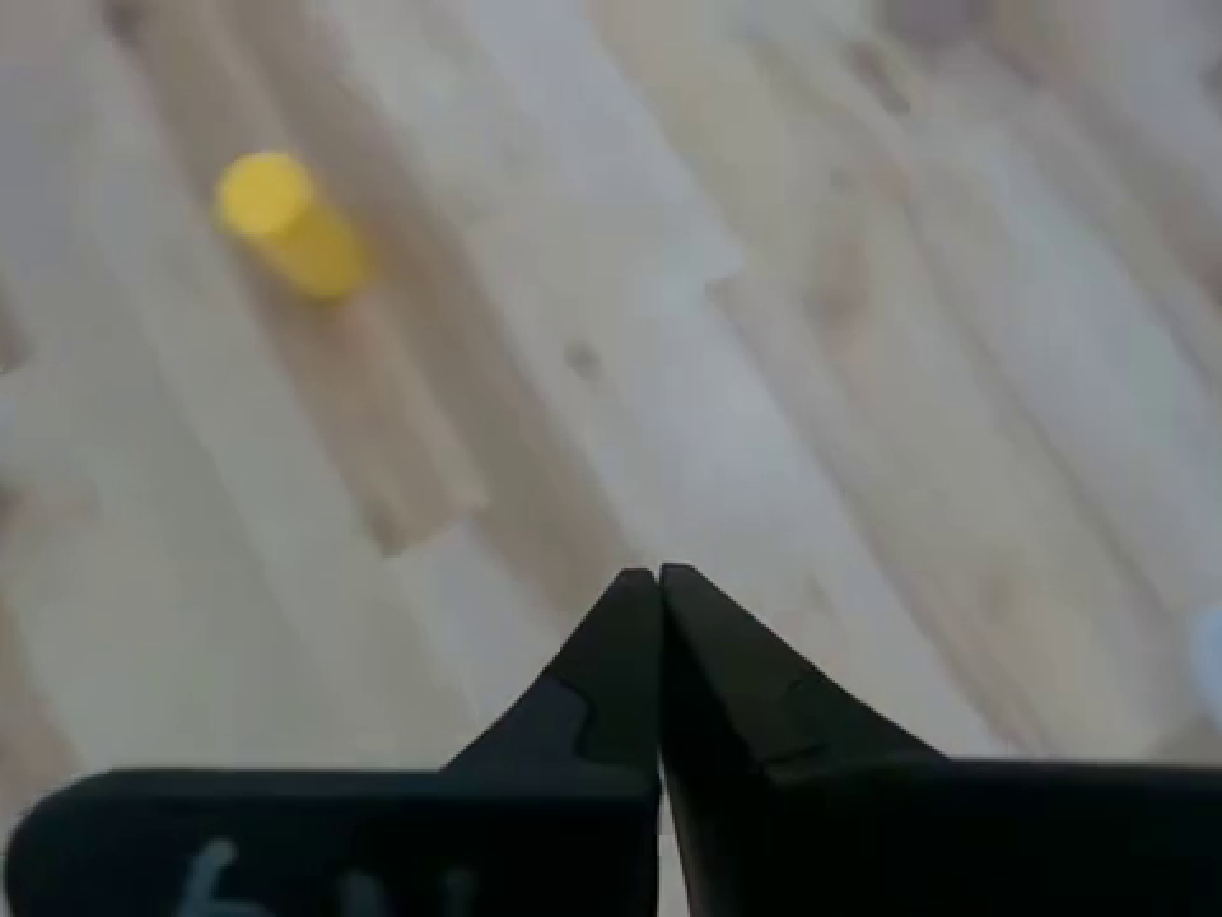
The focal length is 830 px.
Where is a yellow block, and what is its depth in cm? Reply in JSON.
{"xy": [273, 212], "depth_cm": 26.6}
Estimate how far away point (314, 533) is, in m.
0.309
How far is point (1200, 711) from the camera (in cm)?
27.3
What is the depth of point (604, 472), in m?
0.304
